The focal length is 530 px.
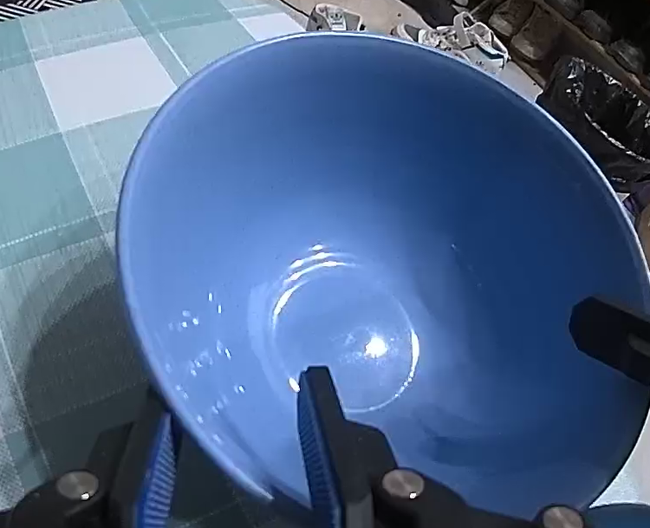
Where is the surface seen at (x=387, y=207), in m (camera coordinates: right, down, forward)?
(0.026, -0.022, 0.213)

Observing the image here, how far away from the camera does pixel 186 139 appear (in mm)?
145

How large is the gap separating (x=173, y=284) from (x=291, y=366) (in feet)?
0.213

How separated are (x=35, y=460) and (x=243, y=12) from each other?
0.332 metres

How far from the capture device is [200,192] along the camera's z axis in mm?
157

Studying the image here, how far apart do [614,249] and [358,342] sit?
0.339 feet

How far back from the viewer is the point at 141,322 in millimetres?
107

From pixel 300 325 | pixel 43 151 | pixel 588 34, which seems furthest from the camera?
pixel 588 34

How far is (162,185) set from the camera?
0.448ft

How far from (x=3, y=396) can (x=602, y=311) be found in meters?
0.218

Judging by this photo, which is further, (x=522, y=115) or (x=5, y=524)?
(x=522, y=115)

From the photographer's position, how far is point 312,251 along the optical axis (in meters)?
0.207

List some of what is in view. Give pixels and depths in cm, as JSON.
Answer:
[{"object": "bowl", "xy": [377, 260], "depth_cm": 21.6}]

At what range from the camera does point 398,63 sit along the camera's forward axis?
0.187 metres

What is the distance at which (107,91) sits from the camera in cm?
28.4

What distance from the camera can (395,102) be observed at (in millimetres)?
195

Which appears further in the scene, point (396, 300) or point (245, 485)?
point (396, 300)

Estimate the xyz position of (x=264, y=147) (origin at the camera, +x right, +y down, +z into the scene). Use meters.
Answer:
(-0.020, -0.040, 0.178)
